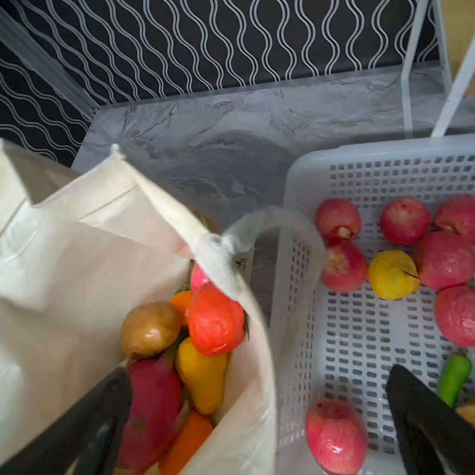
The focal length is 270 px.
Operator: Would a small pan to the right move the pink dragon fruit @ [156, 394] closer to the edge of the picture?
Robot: yes
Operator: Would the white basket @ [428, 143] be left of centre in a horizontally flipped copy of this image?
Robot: yes
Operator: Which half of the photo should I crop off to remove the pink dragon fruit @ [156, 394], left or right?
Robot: left
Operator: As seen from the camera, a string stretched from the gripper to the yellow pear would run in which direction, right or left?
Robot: left
